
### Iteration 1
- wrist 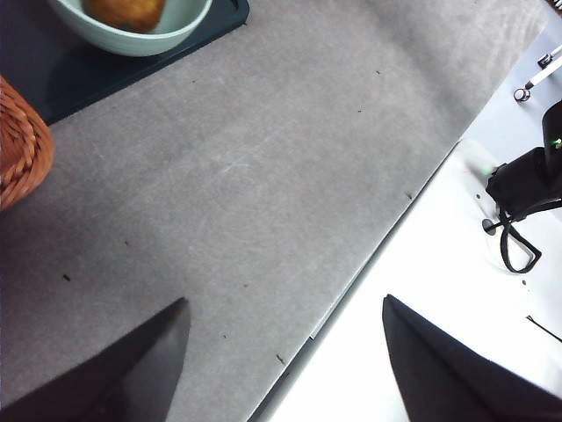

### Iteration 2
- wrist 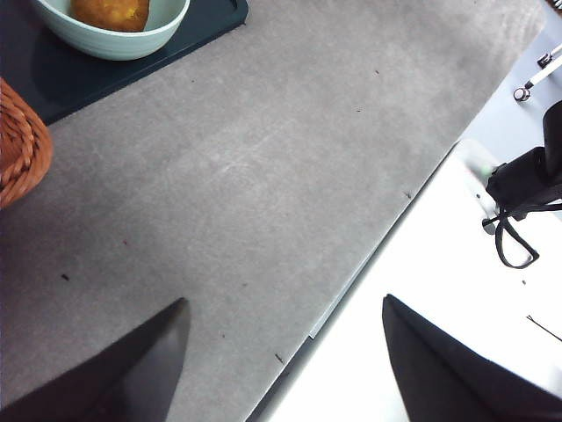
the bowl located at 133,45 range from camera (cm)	29.5
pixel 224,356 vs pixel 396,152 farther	pixel 396,152
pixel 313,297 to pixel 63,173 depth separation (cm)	4.5
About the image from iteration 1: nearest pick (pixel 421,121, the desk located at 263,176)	desk located at 263,176
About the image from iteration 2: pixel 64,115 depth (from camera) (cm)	30.3

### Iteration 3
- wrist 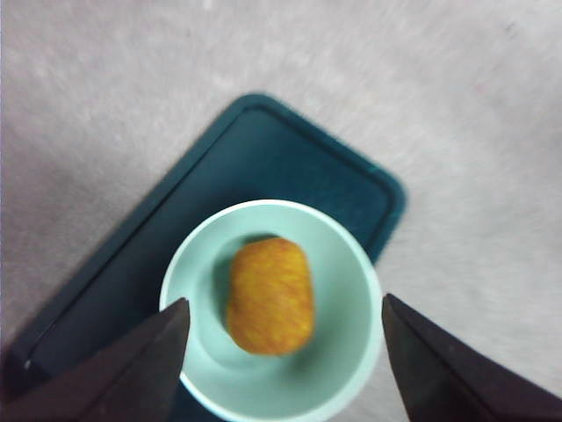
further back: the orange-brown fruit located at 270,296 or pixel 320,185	pixel 320,185
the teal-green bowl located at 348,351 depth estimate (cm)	23.1
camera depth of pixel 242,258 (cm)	24.7
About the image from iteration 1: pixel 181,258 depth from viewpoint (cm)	29.8

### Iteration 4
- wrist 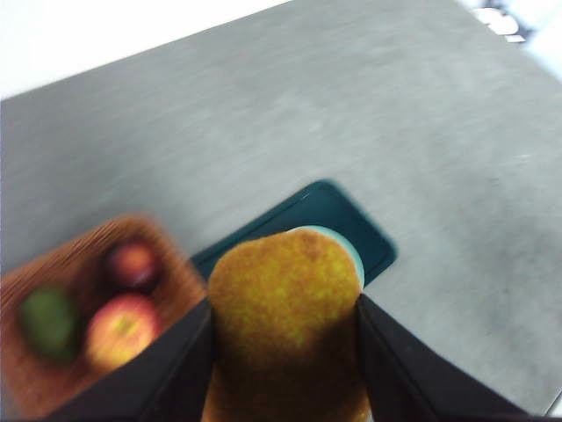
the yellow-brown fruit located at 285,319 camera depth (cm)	10.6

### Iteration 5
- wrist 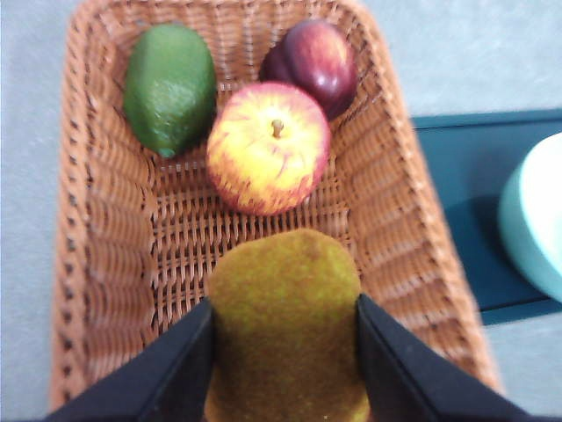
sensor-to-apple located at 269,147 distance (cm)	20.6
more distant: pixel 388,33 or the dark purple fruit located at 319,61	pixel 388,33

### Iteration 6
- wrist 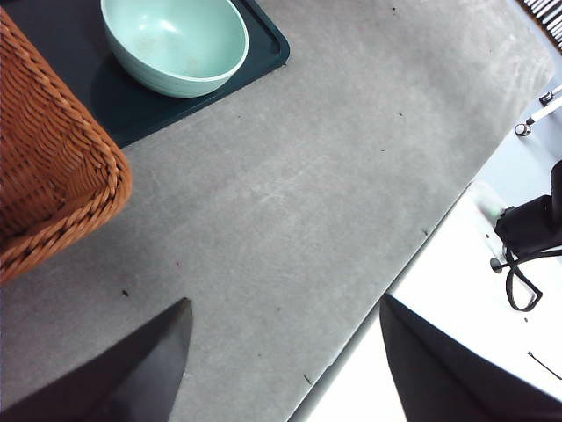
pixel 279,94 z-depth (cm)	43.4
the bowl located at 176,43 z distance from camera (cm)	39.2
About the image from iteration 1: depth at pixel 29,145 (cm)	22.3
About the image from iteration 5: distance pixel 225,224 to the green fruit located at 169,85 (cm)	8.9
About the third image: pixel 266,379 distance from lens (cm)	24.8
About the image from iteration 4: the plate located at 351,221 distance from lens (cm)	58.1
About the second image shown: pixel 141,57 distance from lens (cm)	34.4
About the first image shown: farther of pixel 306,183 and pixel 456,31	pixel 456,31
